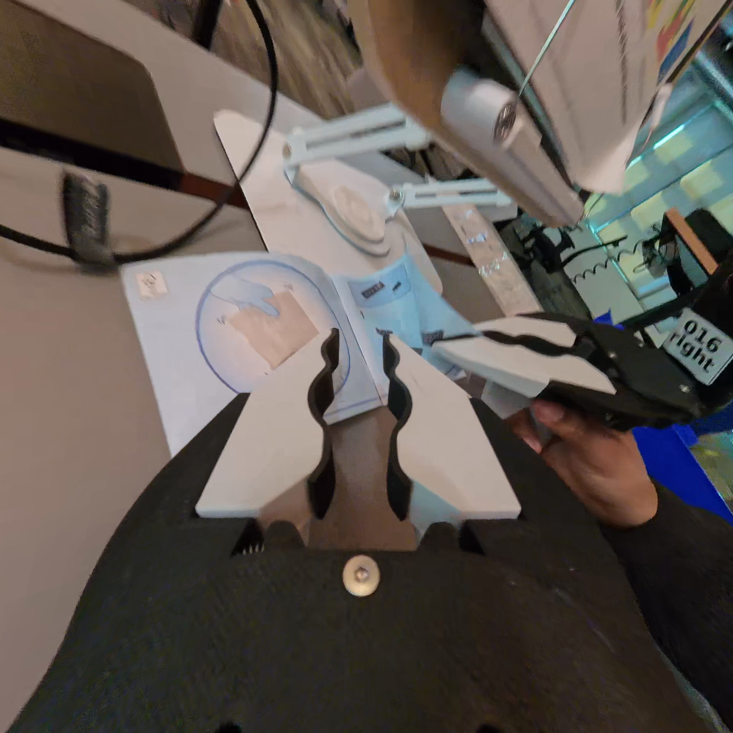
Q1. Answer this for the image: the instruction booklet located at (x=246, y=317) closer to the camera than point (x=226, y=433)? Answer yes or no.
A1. no

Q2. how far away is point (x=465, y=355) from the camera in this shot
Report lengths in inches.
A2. Around 6.9 in.

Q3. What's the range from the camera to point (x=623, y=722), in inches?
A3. It's about 1.5 in away.

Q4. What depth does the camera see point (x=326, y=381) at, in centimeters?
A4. Looks like 10.4 cm.

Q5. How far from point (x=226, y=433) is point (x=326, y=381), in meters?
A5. It's about 0.035 m.

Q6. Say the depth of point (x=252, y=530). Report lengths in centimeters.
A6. 6.2 cm or so.

